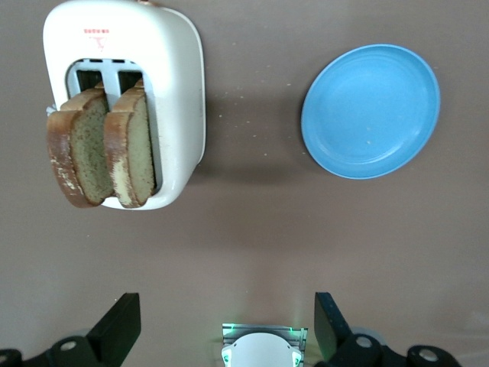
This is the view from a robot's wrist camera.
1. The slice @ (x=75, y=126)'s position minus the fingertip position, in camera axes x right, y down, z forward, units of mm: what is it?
(-139, -115, 92)
